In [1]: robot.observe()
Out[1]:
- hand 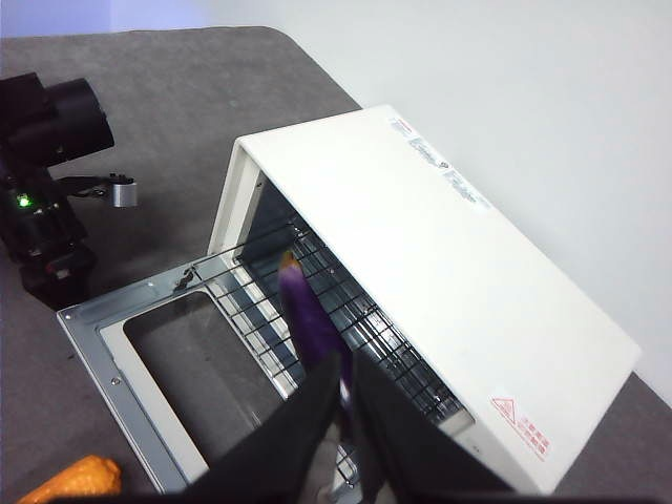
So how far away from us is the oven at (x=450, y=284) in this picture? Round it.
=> That's 39 cm.
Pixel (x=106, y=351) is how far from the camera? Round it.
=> Roughly 44 cm from the viewpoint.
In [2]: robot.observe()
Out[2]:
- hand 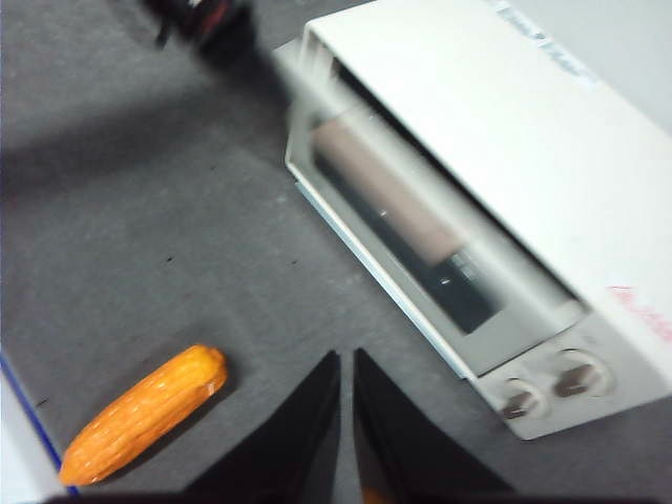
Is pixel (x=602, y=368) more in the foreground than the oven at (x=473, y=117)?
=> Yes.
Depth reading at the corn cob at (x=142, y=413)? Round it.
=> 35 cm.
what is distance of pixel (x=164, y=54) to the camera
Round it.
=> Around 59 cm.
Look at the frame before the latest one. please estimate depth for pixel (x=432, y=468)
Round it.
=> It's 7 cm away.
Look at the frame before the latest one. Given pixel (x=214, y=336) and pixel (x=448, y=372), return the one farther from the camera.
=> Pixel (x=214, y=336), by depth.
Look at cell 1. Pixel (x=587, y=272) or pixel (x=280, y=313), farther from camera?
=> Probably pixel (x=587, y=272).
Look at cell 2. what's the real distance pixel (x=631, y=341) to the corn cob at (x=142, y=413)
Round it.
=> About 33 cm, straight-line.
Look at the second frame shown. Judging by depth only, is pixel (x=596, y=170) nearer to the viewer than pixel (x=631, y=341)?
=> No.
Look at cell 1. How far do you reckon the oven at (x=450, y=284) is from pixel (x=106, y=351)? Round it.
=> Just about 32 cm.
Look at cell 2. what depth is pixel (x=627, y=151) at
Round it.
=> Somewhere near 37 cm.
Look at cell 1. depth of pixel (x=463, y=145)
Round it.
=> That's 77 cm.
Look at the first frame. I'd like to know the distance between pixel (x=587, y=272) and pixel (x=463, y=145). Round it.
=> About 27 cm, straight-line.
